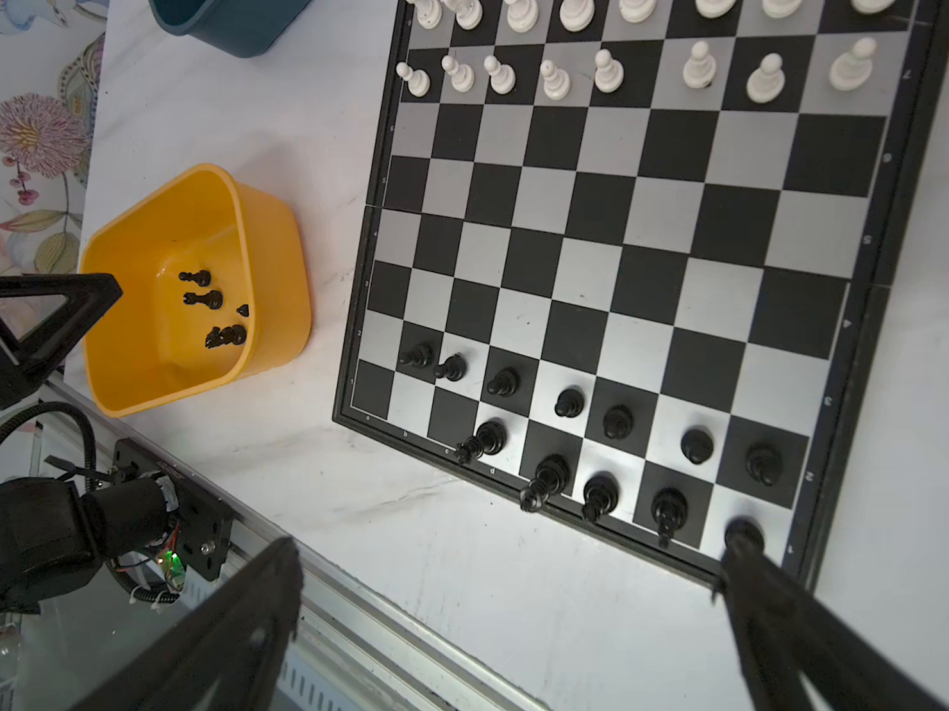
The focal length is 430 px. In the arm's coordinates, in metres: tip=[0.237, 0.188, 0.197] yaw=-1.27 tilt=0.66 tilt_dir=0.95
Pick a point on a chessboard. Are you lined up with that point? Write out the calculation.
Chessboard: pixel (631, 243)
Going straight down, the gripper lands at: (622, 427)
Error right in the image: about 0.006 m
Error up in the image: about 0.096 m
Image right, in the arm's axes = (cos(yaw), sin(yaw)) = (cos(-1.27), sin(-1.27)) = (0.296, -0.955)
Image up, in the arm's axes = (-sin(yaw), cos(yaw)) = (0.955, 0.296)
Move = error right * image right + error up * image up = 0.006 * (0.296, -0.955) + 0.096 * (0.955, 0.296) = (0.093, 0.023) m
New position = tip + move = (0.237, 0.188) + (0.093, 0.023) = (0.330, 0.211) m
Distance to move = sqrt(0.093^2 + 0.023^2) = 0.096 m
Lined up (within 0.02 m)? 0.096 >= 0.02, so no
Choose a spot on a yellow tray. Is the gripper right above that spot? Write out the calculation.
Yellow tray: pixel (212, 224)
Going straight down, the gripper lands at: (622, 427)
Error right in the image: about -0.386 m
Error up in the image: about 0.146 m
Image right, in the arm's axes = (cos(yaw), sin(yaw)) = (cos(-1.27), sin(-1.27)) = (0.296, -0.955)
Image up, in the arm's axes = (-sin(yaw), cos(yaw)) = (0.955, 0.296)
Move = error right * image right + error up * image up = -0.386 * (0.296, -0.955) + 0.146 * (0.955, 0.296) = (0.025, 0.412) m
New position = tip + move = (0.237, 0.188) + (0.025, 0.412) = (0.262, 0.600) m
Distance to move = sqrt(0.025^2 + 0.412^2) = 0.413 m
Lined up (within 0.02 m)? 0.413 >= 0.02, so no
